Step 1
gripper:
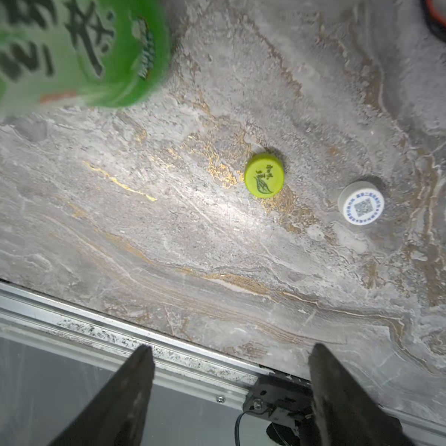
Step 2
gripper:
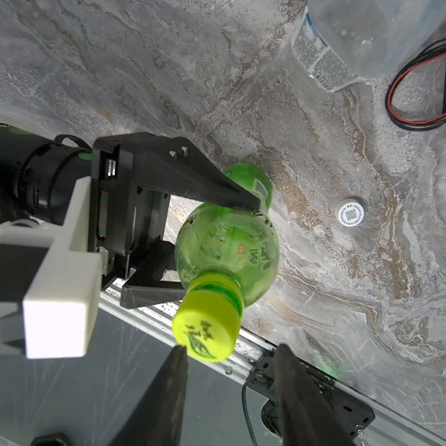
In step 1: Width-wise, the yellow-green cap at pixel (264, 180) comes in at 0.030 m.
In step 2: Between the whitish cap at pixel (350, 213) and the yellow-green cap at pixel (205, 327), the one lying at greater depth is the whitish cap.
